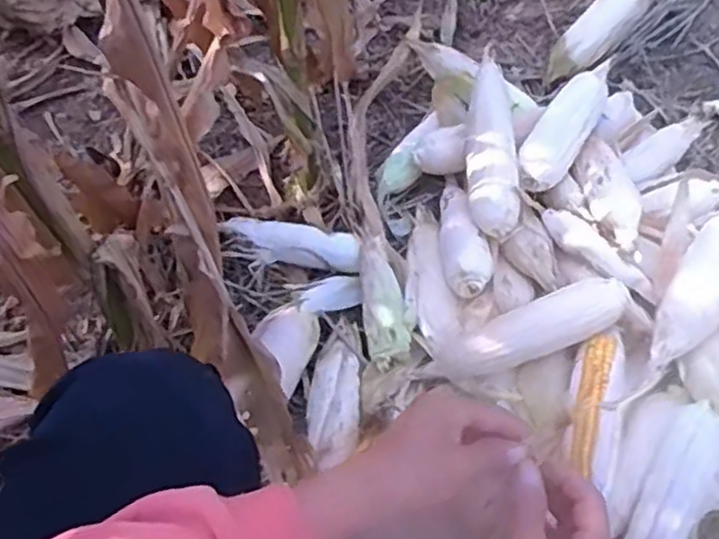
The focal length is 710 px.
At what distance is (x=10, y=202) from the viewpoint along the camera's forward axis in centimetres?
52.0

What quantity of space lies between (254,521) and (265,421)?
0.927 ft

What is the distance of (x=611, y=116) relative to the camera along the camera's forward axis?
3.331 feet

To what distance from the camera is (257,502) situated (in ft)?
1.36

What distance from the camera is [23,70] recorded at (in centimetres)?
115.2

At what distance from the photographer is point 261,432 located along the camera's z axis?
0.68 meters

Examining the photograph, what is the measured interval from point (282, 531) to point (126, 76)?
322 millimetres

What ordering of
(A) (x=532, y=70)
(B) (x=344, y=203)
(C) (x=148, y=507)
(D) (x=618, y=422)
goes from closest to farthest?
(C) (x=148, y=507)
(D) (x=618, y=422)
(B) (x=344, y=203)
(A) (x=532, y=70)

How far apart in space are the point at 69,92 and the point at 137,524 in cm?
89.4

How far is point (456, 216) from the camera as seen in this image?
0.91 metres

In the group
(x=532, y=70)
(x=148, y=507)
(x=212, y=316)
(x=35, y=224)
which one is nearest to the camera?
(x=148, y=507)

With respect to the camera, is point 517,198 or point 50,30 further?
point 50,30

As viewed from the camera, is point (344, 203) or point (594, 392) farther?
point (344, 203)

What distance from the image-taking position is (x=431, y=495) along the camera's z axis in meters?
0.43

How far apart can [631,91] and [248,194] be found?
0.58 meters

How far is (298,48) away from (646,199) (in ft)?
1.52

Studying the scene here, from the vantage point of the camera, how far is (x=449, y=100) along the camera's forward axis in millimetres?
1005

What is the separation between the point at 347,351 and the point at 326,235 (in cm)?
15.9

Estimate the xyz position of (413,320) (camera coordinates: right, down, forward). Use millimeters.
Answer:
(66, 62, 871)

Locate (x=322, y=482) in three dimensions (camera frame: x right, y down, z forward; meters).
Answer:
(-0.022, 0.126, 0.421)

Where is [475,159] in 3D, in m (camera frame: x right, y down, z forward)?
(0.144, -0.137, 0.889)

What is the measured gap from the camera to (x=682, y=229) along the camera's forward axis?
84.8cm

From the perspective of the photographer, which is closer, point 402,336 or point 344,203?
point 402,336
